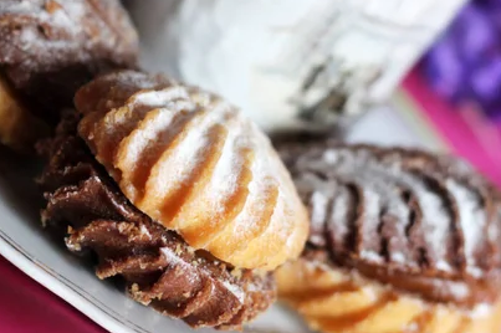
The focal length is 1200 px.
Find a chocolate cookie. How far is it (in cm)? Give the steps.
Location: (400, 252)
Edges: (279, 148), (500, 327)
Apparent size = √((500 - 279)² + (327 - 148)²) = 284 px
Real size ≈ 6.0 cm
Depth = focal length · real size / apparent size = 1200 · 6.0 / 284 = 25.4 cm
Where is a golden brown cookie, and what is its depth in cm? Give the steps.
Location: (172, 198)
Edges: (72, 113), (274, 287)
Apparent size = √((274 - 72)² + (287 - 113)²) = 267 px
Real size ≈ 4.9 cm
Depth = focal length · real size / apparent size = 1200 · 4.9 / 267 = 22.0 cm
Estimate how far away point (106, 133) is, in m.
0.217
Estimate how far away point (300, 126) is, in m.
0.290
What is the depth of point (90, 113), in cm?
22.3
